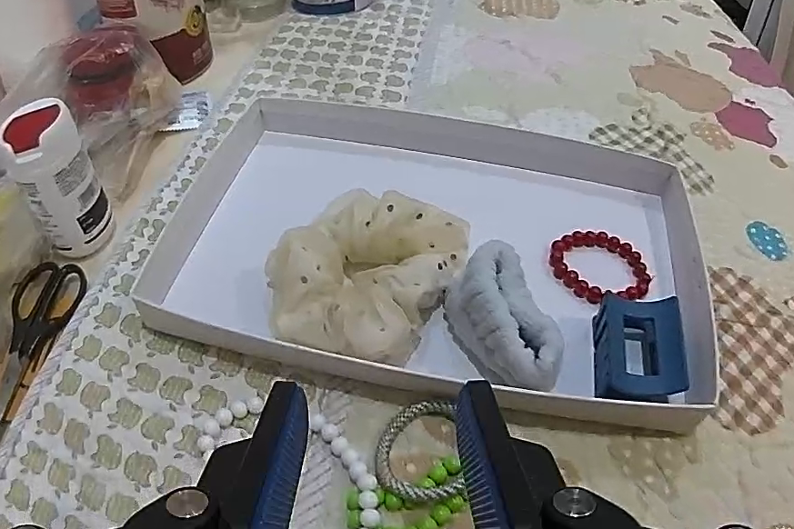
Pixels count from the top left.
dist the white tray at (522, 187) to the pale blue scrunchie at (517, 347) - 6.7 inches
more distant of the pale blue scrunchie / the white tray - The white tray
